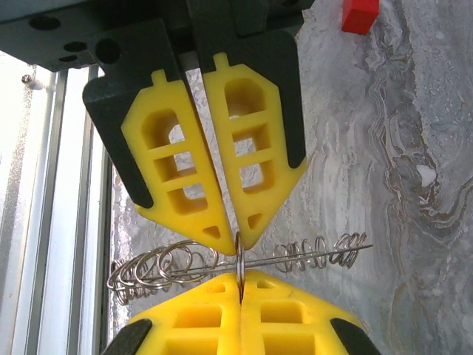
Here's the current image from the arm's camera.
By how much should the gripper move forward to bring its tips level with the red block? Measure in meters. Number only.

0.275

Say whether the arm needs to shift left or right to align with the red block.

right

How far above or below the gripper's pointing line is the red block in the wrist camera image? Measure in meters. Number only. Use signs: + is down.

-0.101

